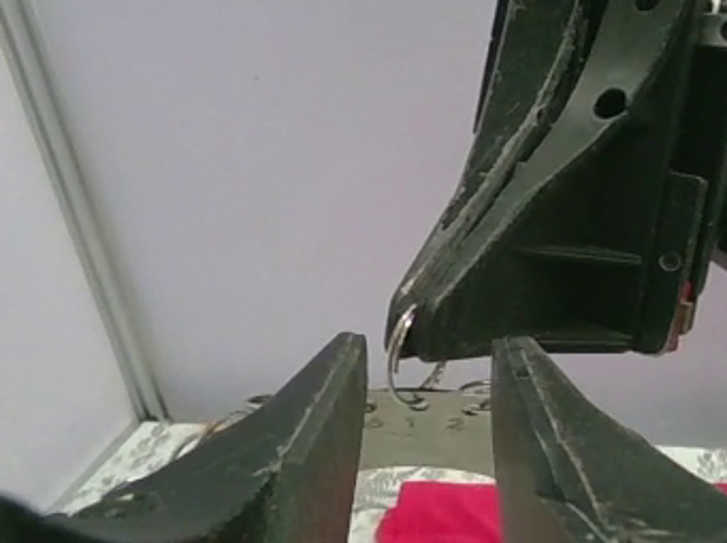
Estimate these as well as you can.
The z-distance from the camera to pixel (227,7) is 792 mm.
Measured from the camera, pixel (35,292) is 906 mm away.
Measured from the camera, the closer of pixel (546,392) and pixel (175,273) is pixel (546,392).
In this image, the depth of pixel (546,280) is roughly 197 mm.
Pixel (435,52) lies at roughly 740 mm from the camera.
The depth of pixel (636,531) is 65 mm.
